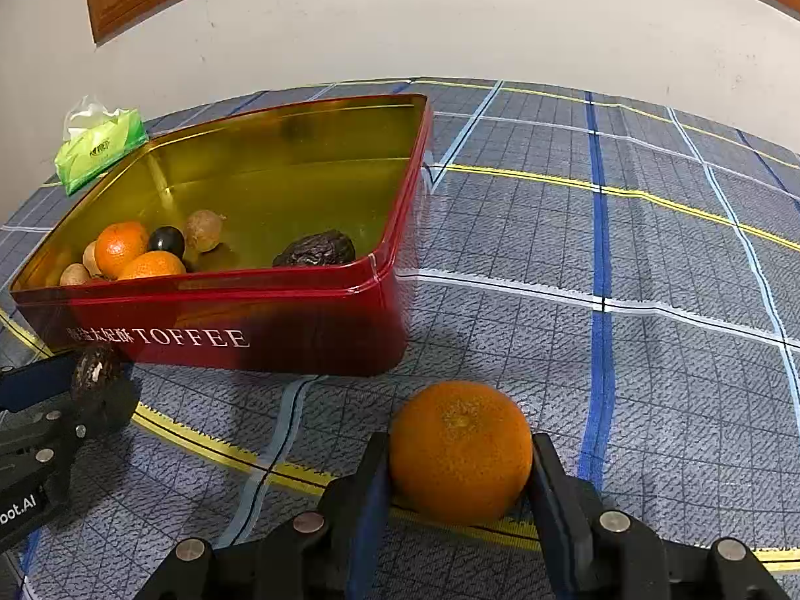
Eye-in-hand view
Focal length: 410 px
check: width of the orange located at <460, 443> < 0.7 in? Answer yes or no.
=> no
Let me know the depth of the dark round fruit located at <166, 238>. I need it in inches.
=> roughly 6.9 in
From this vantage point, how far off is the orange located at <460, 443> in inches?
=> roughly 3.9 in
